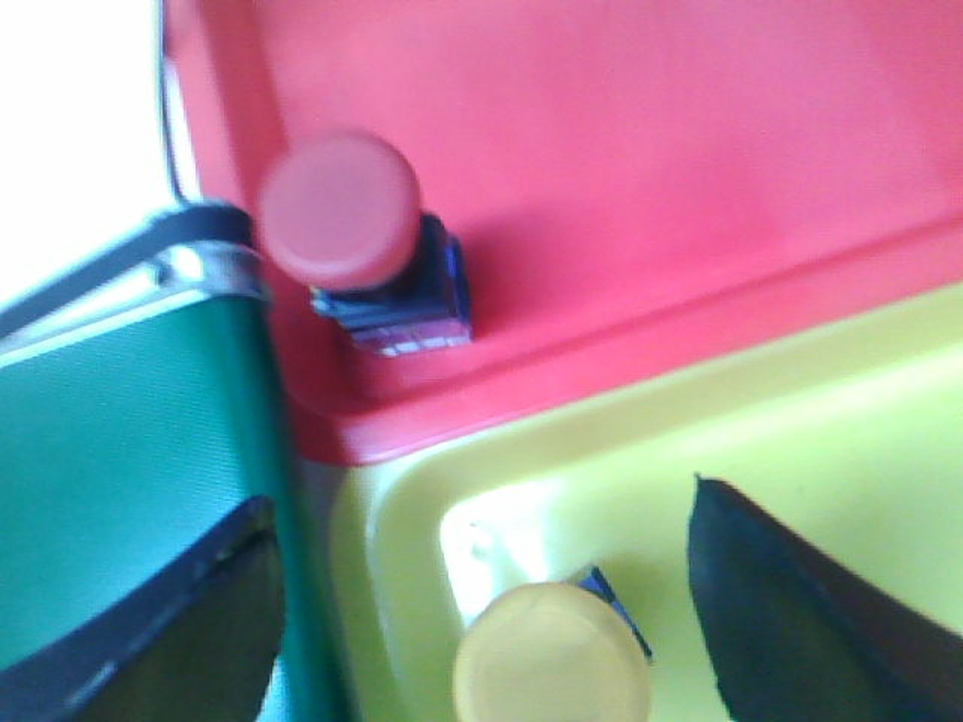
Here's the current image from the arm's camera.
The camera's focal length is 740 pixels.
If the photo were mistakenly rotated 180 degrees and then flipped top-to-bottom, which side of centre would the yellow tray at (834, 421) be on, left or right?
left
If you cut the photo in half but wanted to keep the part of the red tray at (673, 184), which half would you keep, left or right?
right
